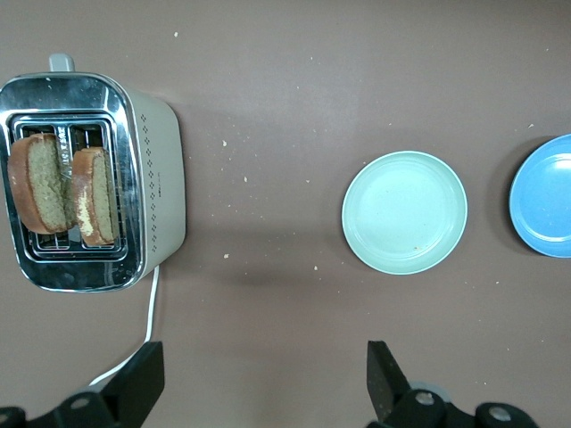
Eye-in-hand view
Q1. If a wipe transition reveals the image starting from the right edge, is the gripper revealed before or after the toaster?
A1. Before.

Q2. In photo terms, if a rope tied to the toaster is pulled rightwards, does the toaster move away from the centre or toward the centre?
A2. Toward the centre.

